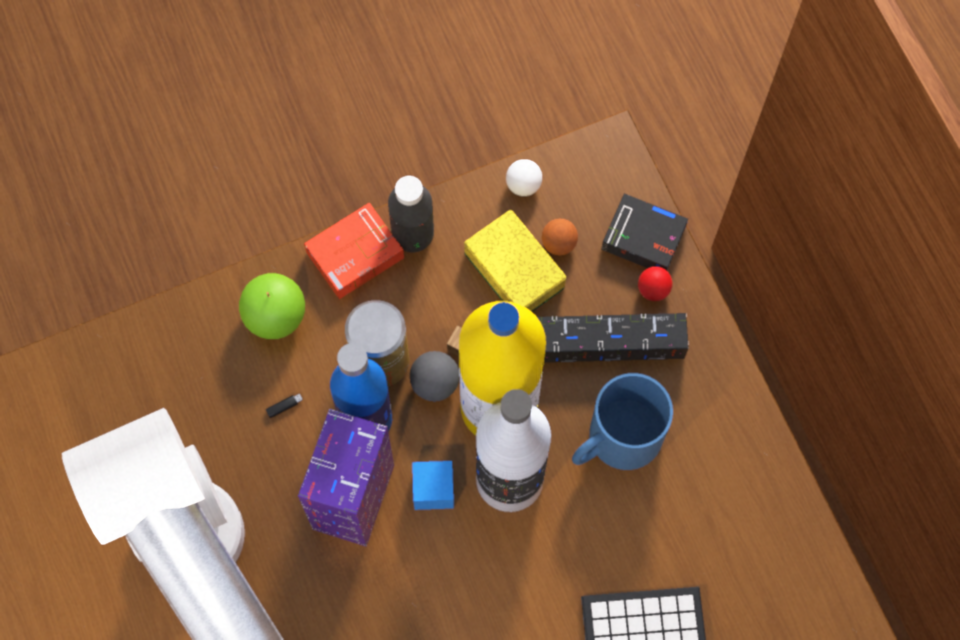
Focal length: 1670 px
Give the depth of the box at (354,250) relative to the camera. Depth: 6.4 ft.
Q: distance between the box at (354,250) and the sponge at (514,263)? Around 0.6 ft, point to point.
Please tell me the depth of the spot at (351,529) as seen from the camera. It's roughly 5.9 ft from the lens.
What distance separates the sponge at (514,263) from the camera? It's roughly 6.3 ft from the lens.
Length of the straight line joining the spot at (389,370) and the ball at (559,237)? My estimate is 0.8 ft.
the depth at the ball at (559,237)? Approximately 6.4 ft.
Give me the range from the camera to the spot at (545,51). It's roughly 9.4 ft from the lens.
